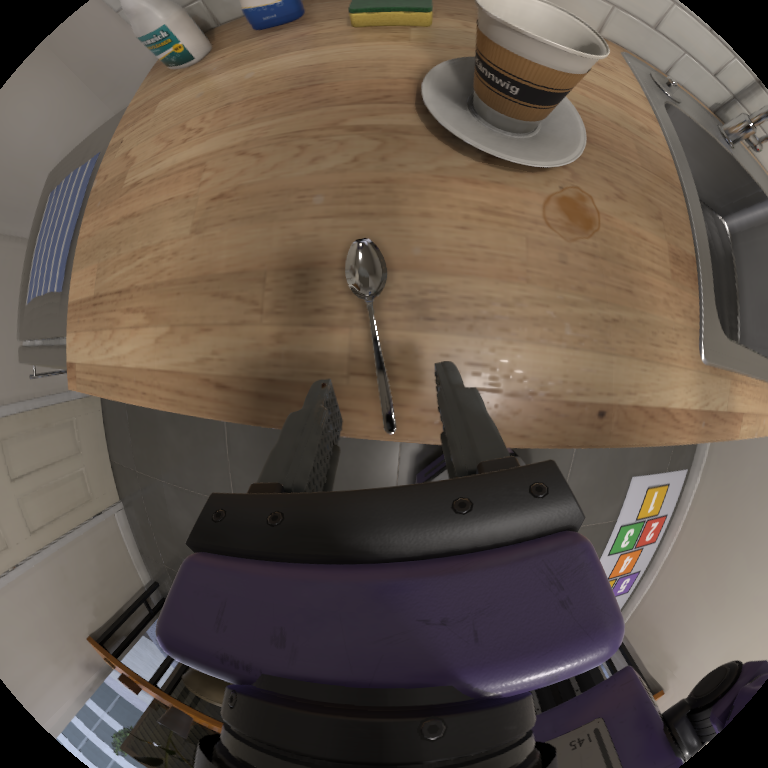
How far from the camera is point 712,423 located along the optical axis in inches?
7.24

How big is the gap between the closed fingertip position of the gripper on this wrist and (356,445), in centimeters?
105.0

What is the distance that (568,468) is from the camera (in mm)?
1117

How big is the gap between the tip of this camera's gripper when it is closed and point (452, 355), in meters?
0.070

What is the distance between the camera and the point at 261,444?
47.28 inches

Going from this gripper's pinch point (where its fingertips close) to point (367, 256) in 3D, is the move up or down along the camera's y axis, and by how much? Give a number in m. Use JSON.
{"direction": "up", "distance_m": 0.094}

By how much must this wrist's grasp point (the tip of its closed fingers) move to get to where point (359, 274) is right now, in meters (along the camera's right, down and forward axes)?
(-0.018, -0.082, 0.041)

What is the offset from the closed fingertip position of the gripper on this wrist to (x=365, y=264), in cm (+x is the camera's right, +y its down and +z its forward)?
(-1.4, -8.9, 3.9)

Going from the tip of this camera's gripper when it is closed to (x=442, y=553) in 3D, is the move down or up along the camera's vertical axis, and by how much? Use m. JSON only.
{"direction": "down", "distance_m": 0.027}

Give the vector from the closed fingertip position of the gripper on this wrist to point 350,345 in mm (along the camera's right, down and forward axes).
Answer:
(-25, -32, 50)

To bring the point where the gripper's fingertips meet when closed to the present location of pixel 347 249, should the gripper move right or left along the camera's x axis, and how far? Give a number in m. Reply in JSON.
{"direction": "left", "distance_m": 0.027}

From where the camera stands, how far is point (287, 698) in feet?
0.074

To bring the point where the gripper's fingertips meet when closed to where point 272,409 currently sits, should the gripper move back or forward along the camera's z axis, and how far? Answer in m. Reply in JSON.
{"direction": "forward", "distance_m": 0.061}

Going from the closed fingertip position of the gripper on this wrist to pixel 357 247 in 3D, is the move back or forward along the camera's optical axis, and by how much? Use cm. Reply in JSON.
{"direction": "forward", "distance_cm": 3.4}

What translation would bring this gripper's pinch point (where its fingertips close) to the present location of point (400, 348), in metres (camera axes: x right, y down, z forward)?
(0.010, -0.030, 0.048)

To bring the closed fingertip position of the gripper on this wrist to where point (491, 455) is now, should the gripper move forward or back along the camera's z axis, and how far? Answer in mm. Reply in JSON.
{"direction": "back", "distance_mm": 73}

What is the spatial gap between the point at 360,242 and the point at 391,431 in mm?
136

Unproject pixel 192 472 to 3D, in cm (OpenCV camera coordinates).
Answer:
(-100.9, 46.7, 126.0)
